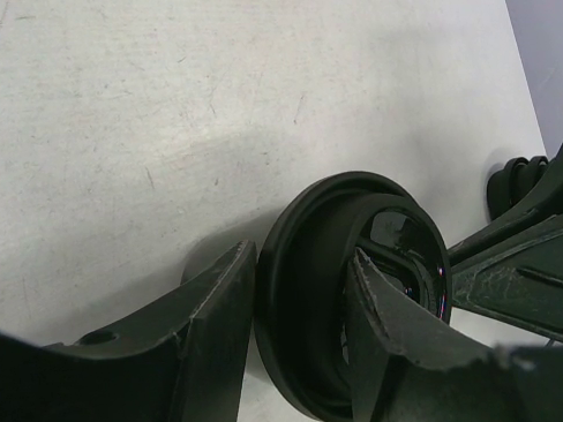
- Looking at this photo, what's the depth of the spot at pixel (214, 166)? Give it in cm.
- 23.6 centimetres.
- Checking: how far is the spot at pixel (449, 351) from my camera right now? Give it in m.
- 0.067 metres.
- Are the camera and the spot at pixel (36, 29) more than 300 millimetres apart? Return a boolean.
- False
